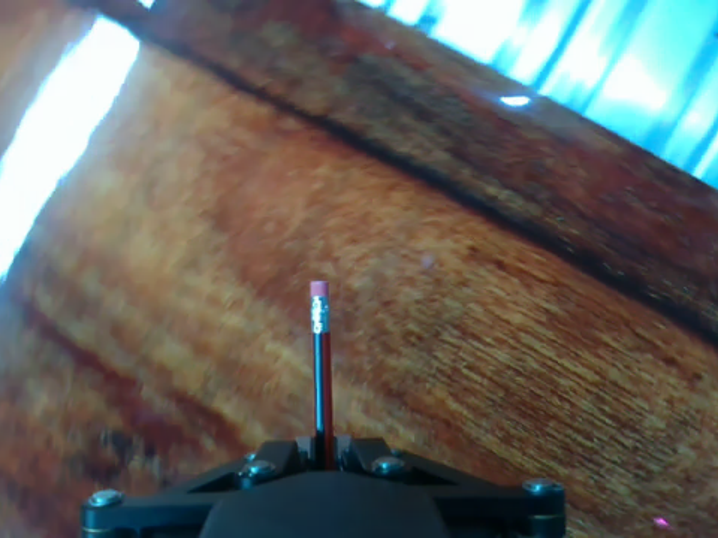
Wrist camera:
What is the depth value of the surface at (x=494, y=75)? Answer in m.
0.31 m
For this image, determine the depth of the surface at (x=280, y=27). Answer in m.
0.31 m
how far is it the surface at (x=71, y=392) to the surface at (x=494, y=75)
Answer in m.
0.26 m
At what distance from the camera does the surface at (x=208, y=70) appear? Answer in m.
0.32 m
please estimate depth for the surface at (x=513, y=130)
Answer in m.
0.32 m
